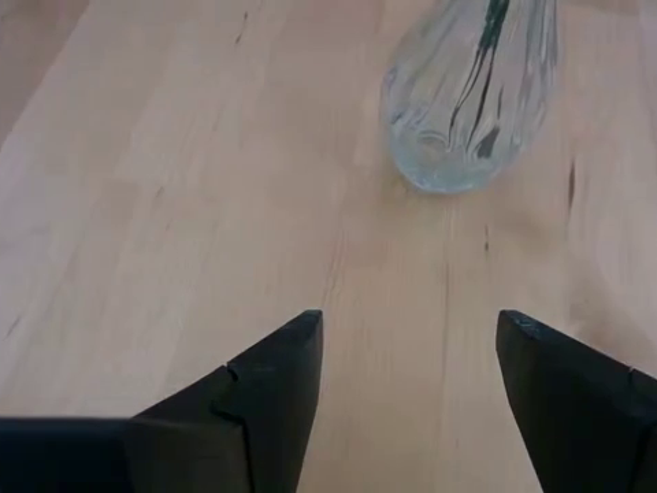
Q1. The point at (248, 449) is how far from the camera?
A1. 6.1 centimeters

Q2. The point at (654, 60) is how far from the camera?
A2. 23.1 centimeters

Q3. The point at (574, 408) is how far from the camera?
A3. 6.8 centimeters

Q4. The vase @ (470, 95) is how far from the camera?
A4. 15.0 centimeters

